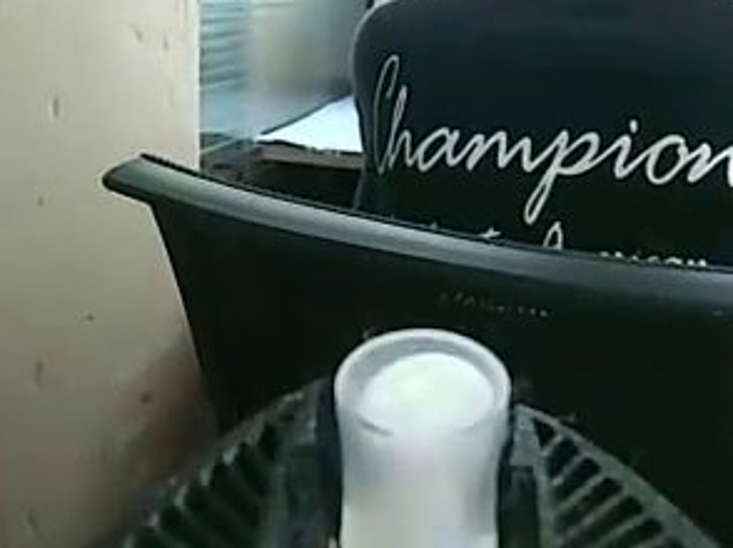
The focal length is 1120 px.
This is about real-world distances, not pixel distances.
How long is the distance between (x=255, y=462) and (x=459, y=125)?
0.786 m

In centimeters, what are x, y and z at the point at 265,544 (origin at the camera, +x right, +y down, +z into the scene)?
(-0.9, 2.6, 10.8)

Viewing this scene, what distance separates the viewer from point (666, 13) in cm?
84.8

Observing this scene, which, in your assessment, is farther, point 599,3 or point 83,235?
point 83,235

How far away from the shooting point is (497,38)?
87.8 centimetres

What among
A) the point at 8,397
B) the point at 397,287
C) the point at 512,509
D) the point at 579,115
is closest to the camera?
the point at 512,509

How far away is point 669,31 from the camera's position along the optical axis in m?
0.842

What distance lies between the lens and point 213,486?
4.60 inches

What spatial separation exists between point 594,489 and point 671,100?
767 mm

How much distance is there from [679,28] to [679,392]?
1.227 ft

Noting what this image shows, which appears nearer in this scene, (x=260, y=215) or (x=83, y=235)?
(x=260, y=215)

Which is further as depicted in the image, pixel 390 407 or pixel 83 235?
pixel 83 235

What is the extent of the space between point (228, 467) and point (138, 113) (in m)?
1.517

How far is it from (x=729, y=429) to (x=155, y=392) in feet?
4.184

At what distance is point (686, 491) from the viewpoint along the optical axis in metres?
0.607

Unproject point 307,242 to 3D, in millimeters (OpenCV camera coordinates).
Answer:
(-29, -16, 569)

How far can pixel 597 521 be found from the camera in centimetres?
11.2

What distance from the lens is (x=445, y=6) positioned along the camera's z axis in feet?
3.012

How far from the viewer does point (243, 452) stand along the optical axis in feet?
0.403

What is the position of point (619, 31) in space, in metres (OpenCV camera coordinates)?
(0.194, -0.187, 0.847)

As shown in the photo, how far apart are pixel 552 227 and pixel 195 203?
0.358 m

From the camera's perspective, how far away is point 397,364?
13.8 centimetres

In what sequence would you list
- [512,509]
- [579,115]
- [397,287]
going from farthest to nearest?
1. [579,115]
2. [397,287]
3. [512,509]
